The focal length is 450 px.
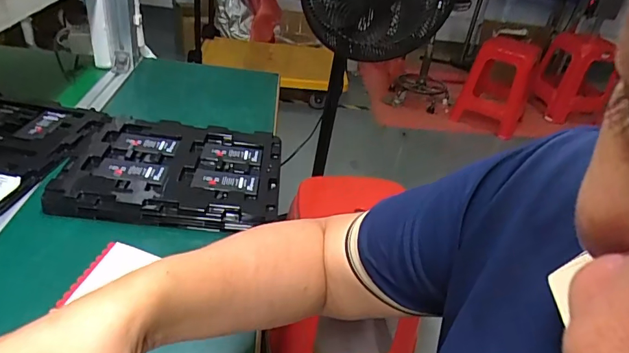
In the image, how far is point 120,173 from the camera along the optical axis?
23.21 inches

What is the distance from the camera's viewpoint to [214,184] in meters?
0.598

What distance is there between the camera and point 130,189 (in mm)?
565

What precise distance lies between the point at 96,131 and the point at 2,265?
25.2 centimetres

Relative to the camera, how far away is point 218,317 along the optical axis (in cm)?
31.4

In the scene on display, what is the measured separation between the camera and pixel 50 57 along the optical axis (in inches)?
35.76

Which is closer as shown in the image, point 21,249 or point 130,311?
point 130,311

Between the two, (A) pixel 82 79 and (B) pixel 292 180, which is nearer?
(A) pixel 82 79

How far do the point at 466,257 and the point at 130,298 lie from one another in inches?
7.84

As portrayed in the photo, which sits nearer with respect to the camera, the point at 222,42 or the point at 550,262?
the point at 550,262

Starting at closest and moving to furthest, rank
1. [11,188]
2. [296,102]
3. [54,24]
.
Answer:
1. [11,188]
2. [54,24]
3. [296,102]

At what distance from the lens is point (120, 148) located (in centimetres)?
63.7

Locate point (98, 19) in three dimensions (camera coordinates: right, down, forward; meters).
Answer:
(-0.401, -0.293, 0.839)

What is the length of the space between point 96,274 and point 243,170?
23.9cm

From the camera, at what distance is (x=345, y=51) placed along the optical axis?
105.8 centimetres

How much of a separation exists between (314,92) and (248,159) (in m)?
1.772

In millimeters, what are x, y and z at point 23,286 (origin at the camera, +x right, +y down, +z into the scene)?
(-297, 112, 459)

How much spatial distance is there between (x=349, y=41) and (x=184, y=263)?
82.3cm

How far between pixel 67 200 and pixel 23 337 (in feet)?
1.118

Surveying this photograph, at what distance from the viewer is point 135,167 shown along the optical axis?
0.600 metres

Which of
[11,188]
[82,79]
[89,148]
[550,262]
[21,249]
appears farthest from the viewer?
[82,79]

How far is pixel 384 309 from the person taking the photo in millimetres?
385

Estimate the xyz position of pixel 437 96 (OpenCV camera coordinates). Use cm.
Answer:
(72.9, -47.7, 268.8)
